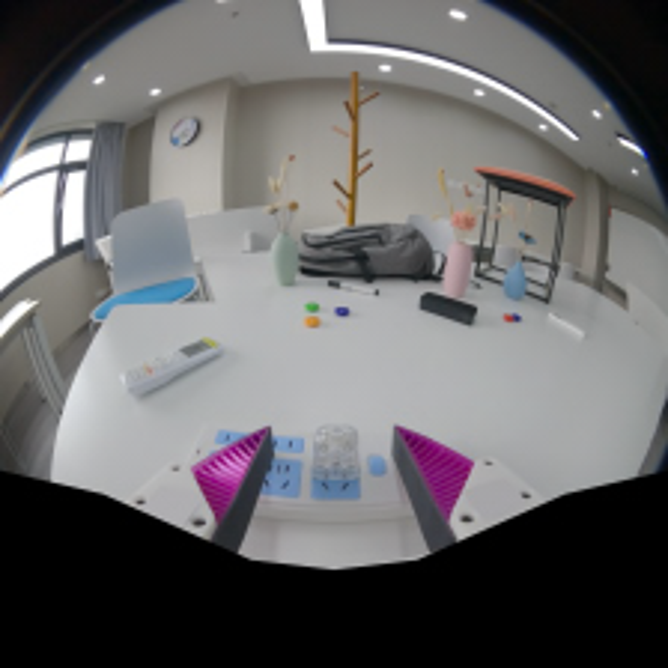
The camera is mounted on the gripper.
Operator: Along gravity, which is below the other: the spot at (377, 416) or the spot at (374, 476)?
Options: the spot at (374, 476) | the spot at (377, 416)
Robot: the spot at (377, 416)
